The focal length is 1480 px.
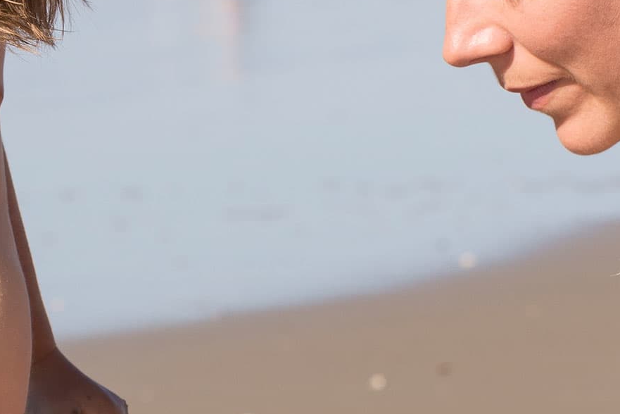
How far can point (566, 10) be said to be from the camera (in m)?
2.14

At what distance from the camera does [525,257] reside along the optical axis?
5.50m

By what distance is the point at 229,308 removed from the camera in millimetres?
4996

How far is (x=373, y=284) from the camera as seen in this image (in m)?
5.21

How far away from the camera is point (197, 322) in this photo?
488 centimetres

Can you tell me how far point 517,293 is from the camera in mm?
5217

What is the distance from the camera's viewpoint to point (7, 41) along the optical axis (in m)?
2.06

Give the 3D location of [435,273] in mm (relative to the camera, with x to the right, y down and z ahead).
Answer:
(444, 235, 5331)

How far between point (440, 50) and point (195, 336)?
348 cm

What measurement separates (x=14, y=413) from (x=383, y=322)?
2.62 metres

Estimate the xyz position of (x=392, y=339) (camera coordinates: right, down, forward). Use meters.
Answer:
(0.26, 0.43, 4.87)

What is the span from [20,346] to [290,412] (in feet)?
6.57

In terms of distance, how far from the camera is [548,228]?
18.9 ft

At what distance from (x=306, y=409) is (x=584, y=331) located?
3.55 feet

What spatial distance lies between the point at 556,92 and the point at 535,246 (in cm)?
339

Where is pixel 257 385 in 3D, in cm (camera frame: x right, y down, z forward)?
(-16, 54, 456)

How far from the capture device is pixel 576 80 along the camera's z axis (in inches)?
87.4

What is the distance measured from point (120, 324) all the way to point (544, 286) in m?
1.51
